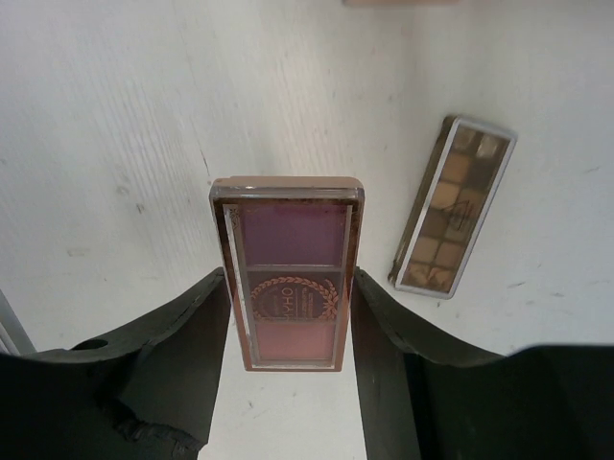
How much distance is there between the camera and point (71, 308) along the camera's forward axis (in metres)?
0.261

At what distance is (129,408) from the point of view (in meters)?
0.060

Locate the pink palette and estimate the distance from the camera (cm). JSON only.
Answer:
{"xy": [288, 235], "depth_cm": 12.8}

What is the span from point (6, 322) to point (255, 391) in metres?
0.186

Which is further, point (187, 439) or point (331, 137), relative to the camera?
point (331, 137)

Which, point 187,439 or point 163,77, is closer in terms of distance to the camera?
point 187,439

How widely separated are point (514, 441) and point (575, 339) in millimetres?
384

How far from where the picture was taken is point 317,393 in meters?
0.315

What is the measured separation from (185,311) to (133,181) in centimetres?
17.2

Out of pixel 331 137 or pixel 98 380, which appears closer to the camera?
pixel 98 380

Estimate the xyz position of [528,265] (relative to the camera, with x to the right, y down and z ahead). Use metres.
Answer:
(0.180, 0.025, 0.304)

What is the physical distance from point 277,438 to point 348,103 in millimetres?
280

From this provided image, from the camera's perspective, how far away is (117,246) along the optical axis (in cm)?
25.1

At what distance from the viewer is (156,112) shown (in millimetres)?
228

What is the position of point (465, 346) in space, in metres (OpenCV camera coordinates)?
(0.032, 0.022, 0.075)

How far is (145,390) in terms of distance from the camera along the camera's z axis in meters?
0.066

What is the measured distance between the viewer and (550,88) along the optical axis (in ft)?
0.845

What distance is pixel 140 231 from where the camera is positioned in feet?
0.821

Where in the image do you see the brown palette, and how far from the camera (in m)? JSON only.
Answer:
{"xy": [451, 206], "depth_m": 0.269}
